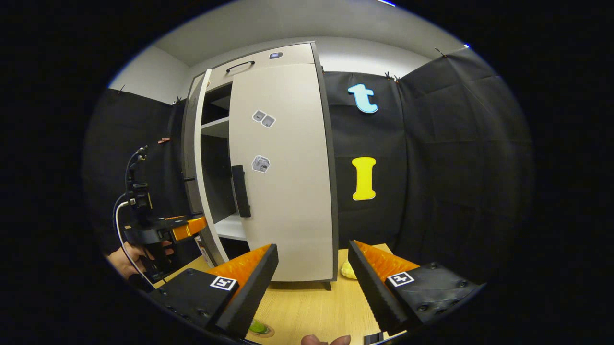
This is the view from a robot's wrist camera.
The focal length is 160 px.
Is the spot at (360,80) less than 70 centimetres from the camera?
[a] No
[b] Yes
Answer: a
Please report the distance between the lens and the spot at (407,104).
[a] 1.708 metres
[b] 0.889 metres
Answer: b
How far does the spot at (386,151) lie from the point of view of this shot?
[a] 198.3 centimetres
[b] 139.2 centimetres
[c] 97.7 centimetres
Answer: c
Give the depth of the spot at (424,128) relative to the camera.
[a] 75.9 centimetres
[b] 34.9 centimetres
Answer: a
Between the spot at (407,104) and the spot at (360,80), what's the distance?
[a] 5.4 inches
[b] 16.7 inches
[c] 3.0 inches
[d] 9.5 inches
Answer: b
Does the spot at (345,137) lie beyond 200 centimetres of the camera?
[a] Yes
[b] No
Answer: b
